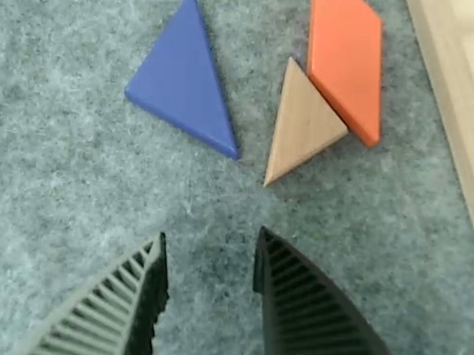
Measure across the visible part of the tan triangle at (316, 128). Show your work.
Real size ≈ 2.4 cm
Edge pixels: (276, 121), (345, 134)
Size in pixels = √((345 - 276)² + (134 - 121)²) = 70 px
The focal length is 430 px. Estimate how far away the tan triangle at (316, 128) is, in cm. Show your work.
Distance from the camera = focal length · real size / size in pixels = 430 · 2.4 / 70 = 14.7 cm
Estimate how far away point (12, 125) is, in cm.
16.2
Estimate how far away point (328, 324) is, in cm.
9.0
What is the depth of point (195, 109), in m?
0.157
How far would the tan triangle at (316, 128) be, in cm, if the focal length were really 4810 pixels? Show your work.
Distance from the camera = focal length · real size / size in pixels = 4810 · 2.4 / 70 = 164.9 cm
